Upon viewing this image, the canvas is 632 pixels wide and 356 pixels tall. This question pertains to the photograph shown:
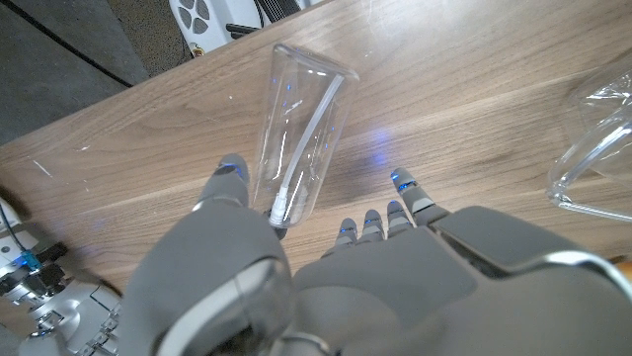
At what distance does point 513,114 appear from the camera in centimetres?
20.1

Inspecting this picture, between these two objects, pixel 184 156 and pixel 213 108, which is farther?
pixel 184 156

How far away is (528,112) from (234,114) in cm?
28.2

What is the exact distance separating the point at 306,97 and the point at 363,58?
0.193ft

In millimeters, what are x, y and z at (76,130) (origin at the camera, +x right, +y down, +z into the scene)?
(-286, -65, 261)

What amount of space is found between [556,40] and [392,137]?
13.7cm

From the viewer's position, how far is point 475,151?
8.72 inches

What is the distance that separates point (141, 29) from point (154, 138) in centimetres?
99.7

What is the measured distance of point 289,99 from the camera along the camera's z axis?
20.9 centimetres

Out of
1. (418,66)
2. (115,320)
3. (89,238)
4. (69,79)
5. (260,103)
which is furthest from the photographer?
(69,79)

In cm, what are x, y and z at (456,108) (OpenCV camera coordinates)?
(13.0, -6.9, 20.4)

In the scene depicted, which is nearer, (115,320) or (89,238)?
(89,238)

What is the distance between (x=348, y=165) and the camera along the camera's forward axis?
0.24m

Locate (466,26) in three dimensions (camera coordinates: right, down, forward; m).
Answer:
(0.120, -0.120, 0.175)

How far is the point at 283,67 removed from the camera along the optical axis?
0.648 feet

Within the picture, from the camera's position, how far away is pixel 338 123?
0.22 meters

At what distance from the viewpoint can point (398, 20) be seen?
0.584ft

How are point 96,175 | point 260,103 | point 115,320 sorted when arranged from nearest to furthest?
point 260,103 < point 96,175 < point 115,320

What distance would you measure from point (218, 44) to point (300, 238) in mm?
619

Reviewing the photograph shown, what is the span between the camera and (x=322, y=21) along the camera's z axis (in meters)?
0.18

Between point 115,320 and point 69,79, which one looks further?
point 69,79

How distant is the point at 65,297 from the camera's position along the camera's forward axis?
0.35 meters

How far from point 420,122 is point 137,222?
39.6 cm
